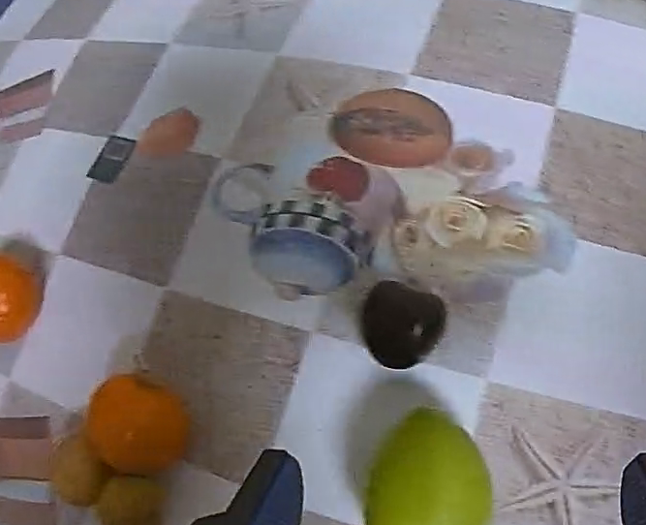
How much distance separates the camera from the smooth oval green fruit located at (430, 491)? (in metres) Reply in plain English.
It's 0.156 m away.
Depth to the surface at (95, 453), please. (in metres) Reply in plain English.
I'd estimate 0.197 m.
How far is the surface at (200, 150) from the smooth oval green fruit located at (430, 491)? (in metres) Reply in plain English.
Roughly 0.178 m.
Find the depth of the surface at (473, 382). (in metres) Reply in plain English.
Maybe 0.197 m.
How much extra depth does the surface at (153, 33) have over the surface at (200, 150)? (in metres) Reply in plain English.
0.044 m behind.
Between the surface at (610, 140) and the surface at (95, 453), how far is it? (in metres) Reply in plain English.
Best guess: 0.235 m.
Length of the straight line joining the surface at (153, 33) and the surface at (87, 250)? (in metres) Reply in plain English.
Approximately 0.129 m.
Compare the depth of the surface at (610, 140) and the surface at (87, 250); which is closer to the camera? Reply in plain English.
The surface at (610, 140).
